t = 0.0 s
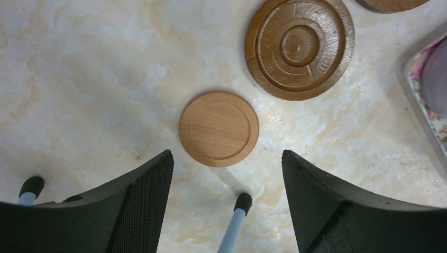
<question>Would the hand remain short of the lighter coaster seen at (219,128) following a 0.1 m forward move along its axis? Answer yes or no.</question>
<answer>no</answer>
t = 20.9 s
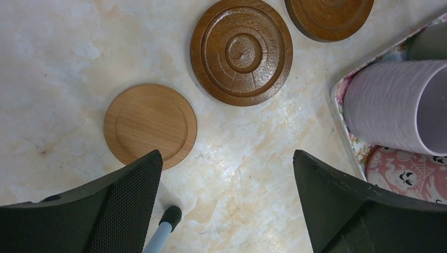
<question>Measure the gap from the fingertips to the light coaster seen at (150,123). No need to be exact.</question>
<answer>The light coaster seen at (150,123) lies roughly 0.11 m from the fingertips.</answer>
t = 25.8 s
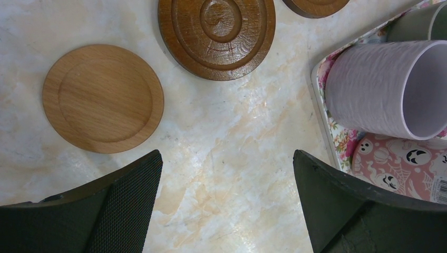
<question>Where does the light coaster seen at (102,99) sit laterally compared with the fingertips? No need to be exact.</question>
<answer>Lining my fingers up with the light coaster seen at (102,99) takes a sideways move of 0.10 m to the left.</answer>
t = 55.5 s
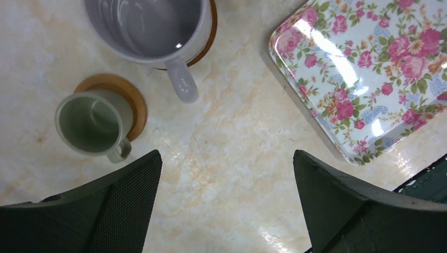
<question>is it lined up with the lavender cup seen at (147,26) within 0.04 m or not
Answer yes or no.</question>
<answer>no</answer>
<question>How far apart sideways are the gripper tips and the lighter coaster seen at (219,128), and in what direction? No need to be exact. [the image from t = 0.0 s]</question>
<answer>With respect to the gripper tips, the lateral displacement of the lighter coaster seen at (219,128) is 0.01 m to the left.</answer>
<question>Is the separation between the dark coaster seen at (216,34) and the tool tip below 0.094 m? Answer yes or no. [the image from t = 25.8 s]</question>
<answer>no</answer>
